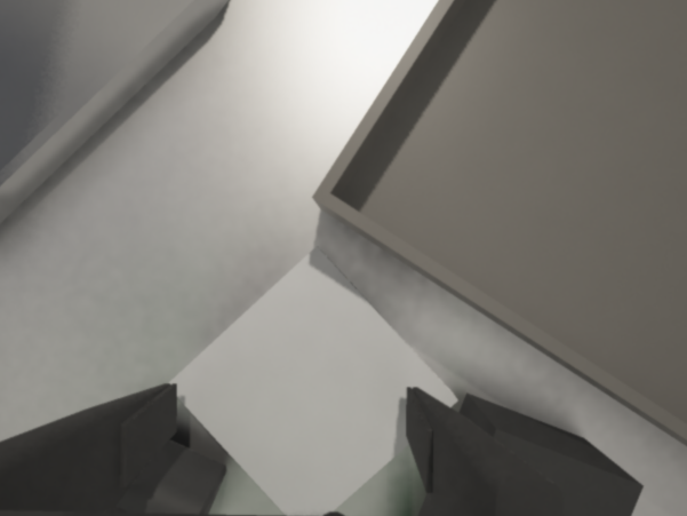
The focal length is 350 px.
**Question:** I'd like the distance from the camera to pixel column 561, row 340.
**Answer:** ~14.1 cm.

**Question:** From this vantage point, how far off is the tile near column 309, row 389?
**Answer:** ~13.8 cm.

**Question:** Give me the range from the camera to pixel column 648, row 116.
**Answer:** ~13.8 cm.

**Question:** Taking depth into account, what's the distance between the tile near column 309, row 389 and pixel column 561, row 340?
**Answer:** ~10.3 cm.

